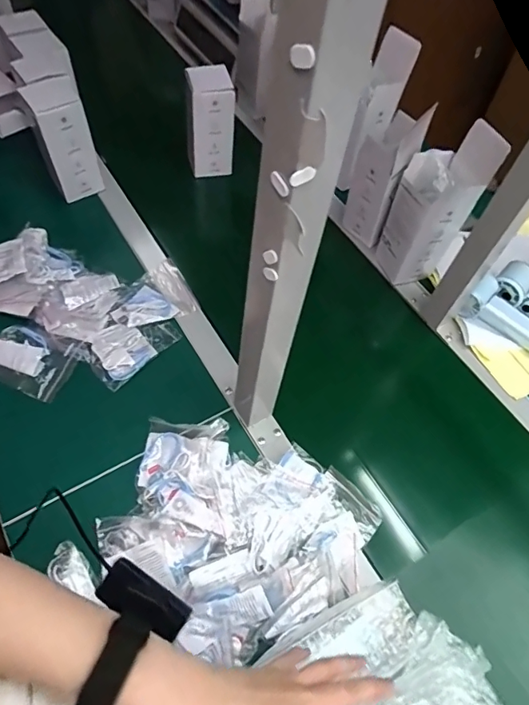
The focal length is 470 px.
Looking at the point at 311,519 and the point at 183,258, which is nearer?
the point at 311,519

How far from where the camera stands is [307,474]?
1.897 ft

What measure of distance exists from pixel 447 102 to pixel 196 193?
5.390ft

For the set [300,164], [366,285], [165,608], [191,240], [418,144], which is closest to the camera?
[300,164]

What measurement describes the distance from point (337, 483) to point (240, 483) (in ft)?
0.396

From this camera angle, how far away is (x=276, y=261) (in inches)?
13.99

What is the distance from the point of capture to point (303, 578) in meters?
0.480

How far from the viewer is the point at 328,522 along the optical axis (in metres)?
0.556

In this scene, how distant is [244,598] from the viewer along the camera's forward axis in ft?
1.528

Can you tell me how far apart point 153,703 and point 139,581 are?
0.079 metres

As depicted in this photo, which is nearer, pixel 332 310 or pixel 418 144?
pixel 418 144

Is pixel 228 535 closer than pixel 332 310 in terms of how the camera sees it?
Yes

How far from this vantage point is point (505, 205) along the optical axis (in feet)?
1.757

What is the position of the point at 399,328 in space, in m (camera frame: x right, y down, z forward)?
(0.270, -0.049, 0.927)

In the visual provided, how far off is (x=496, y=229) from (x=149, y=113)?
139.0 centimetres

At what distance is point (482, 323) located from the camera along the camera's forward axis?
2.365 ft

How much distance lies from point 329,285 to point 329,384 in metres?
0.226

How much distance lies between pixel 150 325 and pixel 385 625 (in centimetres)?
47.4

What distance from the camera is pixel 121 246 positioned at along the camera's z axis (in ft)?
2.536

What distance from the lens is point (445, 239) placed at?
2.307ft

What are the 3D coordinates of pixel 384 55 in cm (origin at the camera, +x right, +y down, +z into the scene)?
(18.9, -46.6, 73.0)

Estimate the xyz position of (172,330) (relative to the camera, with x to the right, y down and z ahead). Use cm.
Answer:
(-13.6, -3.2, 68.5)

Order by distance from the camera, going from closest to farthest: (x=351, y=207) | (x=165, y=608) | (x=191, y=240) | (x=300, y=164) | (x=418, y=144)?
(x=300, y=164), (x=165, y=608), (x=418, y=144), (x=351, y=207), (x=191, y=240)
